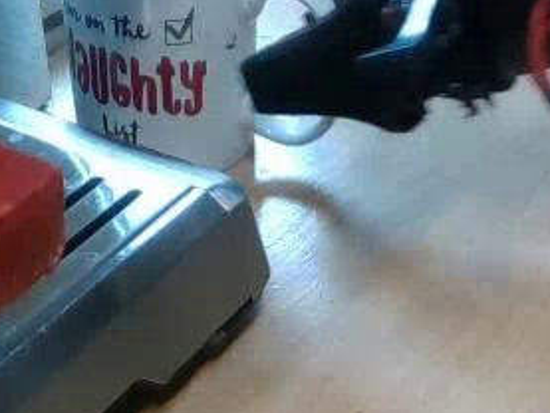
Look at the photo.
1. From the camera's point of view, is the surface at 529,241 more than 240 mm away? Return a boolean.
True
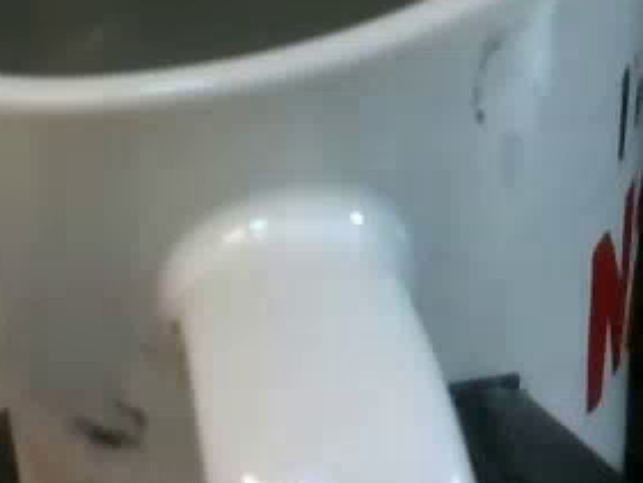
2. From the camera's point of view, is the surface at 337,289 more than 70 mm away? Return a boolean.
True
